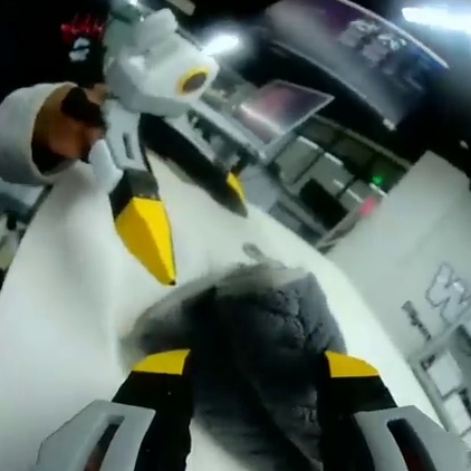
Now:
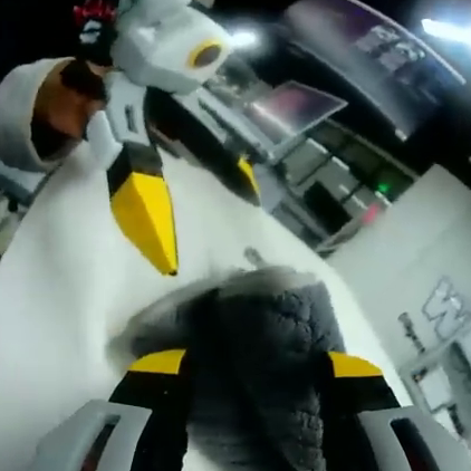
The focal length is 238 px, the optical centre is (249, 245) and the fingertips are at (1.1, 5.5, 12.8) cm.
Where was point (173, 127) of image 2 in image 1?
[164, 144]
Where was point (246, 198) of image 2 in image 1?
[236, 211]
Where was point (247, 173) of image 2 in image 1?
[235, 188]
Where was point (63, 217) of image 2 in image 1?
[67, 227]
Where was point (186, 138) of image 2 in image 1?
[178, 157]
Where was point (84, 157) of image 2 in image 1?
[83, 171]
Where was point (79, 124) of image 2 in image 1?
[79, 149]
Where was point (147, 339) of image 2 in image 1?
[154, 336]
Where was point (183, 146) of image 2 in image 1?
[175, 164]
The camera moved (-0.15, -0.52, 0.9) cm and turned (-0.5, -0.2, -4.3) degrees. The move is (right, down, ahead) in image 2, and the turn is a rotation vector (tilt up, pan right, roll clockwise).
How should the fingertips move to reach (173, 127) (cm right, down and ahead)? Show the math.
Same point in image 1: (164, 144)
Lens distortion: too large to triangulate
Estimated depth ≈ 18.5 cm
Right of the camera ≈ -6.7 cm
Down from the camera ≈ -10.4 cm
Offset = (right, down, depth) − fingertips = (-6.7, -10.4, 18.5) − (1.1, 5.5, 12.8) = (-7.8, -15.9, 5.7) cm
Is that point where the fingertips would close? no
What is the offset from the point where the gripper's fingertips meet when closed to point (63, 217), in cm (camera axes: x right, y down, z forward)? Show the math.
Same point in image 1: (67, 227)
Lens distortion: too large to triangulate
Estimated depth ≈ 13.9 cm
Right of the camera ≈ -14.2 cm
Down from the camera ≈ -2.1 cm
Offset = (right, down, depth) − fingertips = (-14.2, -2.1, 13.9) − (1.1, 5.5, 12.8) = (-15.3, -7.6, 1.1) cm
Is that point where the fingertips would close? no
